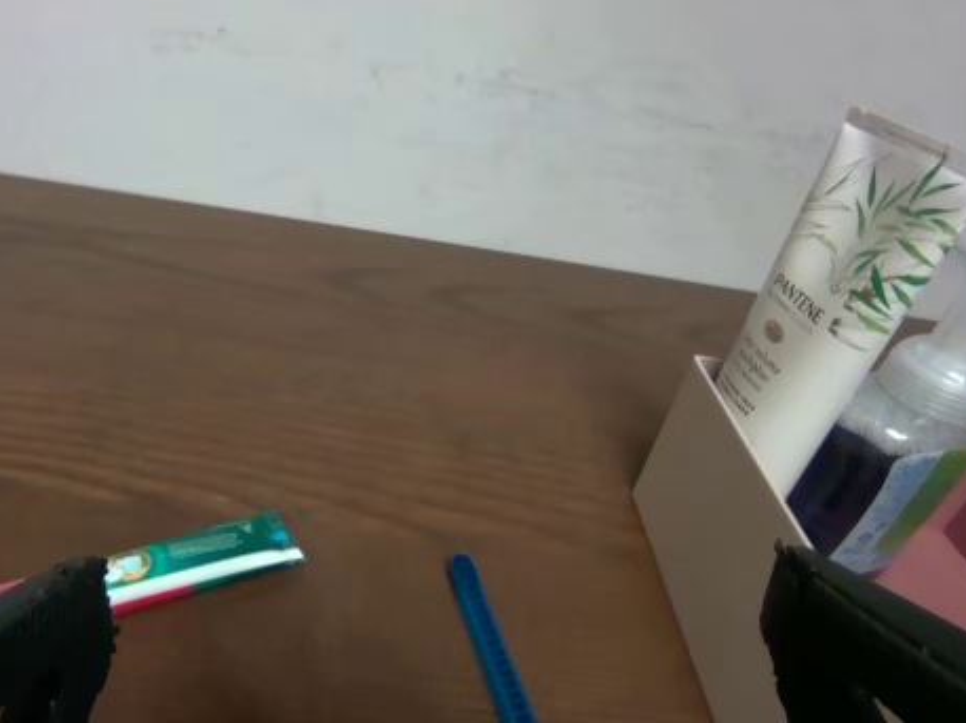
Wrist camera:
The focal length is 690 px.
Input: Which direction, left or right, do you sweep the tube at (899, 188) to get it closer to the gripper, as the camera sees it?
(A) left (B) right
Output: (A) left
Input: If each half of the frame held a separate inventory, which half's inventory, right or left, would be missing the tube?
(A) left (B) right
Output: (A) left
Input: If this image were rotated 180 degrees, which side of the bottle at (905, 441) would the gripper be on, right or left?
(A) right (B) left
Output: (A) right
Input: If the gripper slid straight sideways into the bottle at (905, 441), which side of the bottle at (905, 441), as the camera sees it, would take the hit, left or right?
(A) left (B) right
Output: (A) left
